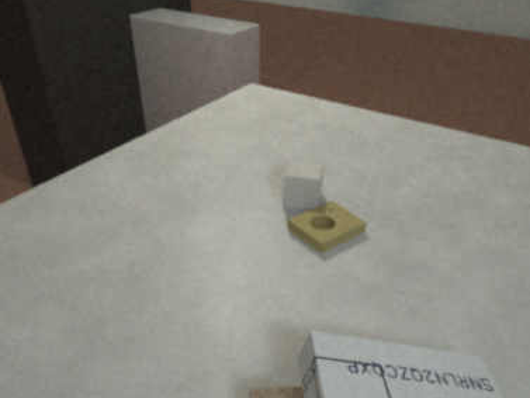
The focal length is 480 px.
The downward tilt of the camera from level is 32°.
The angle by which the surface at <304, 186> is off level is 88°.
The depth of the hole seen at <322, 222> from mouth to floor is 1.0 centimetres.
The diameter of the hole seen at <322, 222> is 2.6 centimetres.
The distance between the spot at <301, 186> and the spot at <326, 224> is 5.0 centimetres.
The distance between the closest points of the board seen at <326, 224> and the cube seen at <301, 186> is 0.6 centimetres.
